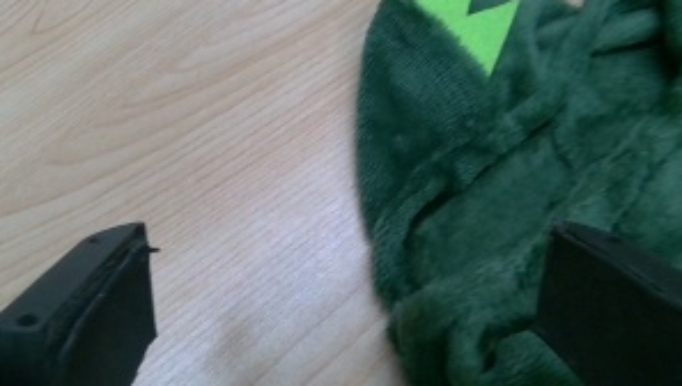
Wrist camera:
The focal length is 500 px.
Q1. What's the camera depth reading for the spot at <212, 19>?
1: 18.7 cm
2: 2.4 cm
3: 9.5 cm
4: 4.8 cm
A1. 1

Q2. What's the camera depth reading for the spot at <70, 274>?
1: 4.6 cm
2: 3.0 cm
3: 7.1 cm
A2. 3

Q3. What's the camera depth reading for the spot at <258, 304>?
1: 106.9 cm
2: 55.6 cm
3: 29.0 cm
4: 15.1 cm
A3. 4

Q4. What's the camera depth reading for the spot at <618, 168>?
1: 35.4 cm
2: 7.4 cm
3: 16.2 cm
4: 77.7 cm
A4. 3

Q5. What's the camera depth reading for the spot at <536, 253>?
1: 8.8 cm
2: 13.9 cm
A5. 2

